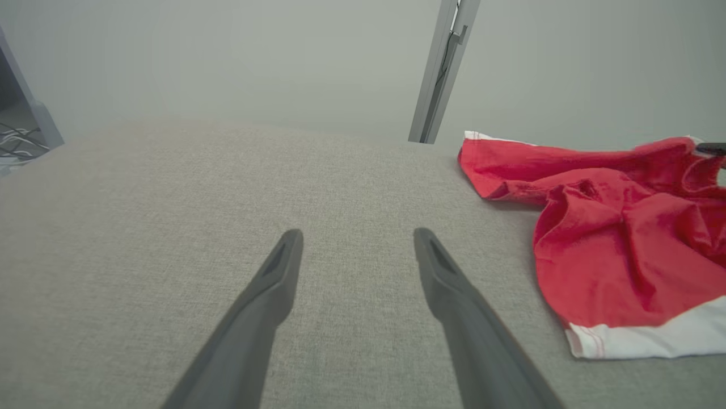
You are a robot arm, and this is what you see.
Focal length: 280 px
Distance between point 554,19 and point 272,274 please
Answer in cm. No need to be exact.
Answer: 72
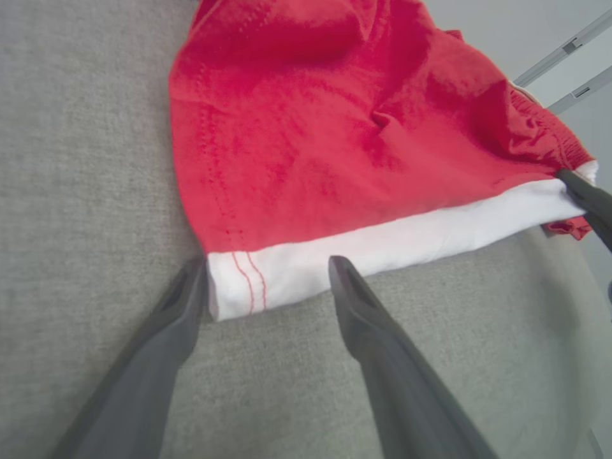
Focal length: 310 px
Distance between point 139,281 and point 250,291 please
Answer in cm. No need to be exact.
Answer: 3
